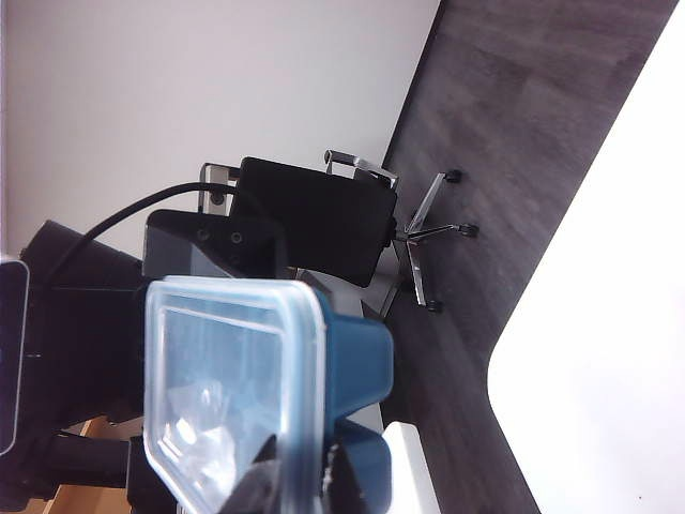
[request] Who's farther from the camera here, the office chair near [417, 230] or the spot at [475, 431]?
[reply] Farther: the office chair near [417, 230]
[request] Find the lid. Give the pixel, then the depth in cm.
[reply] [225, 375], 14 cm
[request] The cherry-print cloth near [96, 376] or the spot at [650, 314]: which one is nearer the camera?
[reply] This image doesn't seem to have a cherry-print cloth in it.
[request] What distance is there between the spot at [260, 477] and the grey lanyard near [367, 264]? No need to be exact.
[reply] I can't tell, because I don't see any grey lanyard.
